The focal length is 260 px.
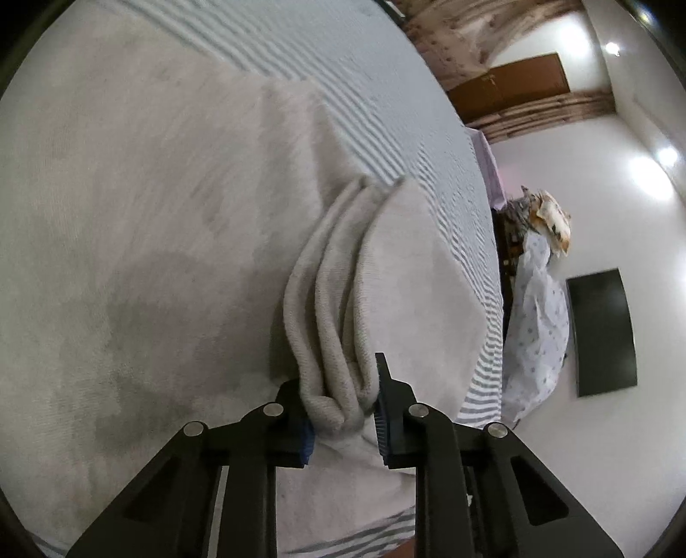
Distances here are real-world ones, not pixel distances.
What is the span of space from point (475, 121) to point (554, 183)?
1352mm

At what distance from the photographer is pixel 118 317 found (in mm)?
75

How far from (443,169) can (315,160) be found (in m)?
0.394

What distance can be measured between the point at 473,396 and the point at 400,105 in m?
0.505

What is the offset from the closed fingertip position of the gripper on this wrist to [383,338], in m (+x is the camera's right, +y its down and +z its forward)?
(0.021, -0.009, 0.012)

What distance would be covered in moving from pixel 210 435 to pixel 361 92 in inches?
13.25

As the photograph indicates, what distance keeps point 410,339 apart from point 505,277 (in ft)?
6.185

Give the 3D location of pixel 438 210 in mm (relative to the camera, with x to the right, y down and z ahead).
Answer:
(136, -117, 357)

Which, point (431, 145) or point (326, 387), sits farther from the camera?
point (431, 145)

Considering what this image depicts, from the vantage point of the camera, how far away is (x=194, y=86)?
0.098 metres

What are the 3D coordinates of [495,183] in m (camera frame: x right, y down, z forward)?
(1.339, -0.958, 1.942)

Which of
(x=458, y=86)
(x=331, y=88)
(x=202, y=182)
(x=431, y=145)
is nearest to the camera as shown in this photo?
(x=202, y=182)

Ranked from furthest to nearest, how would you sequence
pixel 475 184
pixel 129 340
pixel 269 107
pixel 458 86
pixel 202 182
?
pixel 458 86
pixel 475 184
pixel 269 107
pixel 202 182
pixel 129 340

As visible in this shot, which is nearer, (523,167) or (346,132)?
(346,132)

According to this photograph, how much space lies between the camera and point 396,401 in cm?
8.6

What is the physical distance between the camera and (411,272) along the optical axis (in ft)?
0.558

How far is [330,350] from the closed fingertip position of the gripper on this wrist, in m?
0.032

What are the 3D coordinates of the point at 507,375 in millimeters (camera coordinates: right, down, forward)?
(1024, 526, 1384)

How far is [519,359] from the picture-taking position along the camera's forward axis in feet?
4.515

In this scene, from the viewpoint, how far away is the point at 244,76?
12.3 cm

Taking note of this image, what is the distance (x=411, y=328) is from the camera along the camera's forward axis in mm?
165

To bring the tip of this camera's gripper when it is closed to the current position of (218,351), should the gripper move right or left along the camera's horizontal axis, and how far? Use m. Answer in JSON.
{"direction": "left", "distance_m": 0.056}

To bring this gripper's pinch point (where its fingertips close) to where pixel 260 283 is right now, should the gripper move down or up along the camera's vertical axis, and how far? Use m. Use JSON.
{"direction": "up", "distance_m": 0.039}

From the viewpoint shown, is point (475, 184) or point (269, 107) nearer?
point (269, 107)

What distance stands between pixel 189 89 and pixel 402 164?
247 mm

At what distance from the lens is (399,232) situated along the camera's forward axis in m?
0.165

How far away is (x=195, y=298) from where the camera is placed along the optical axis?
0.335 feet
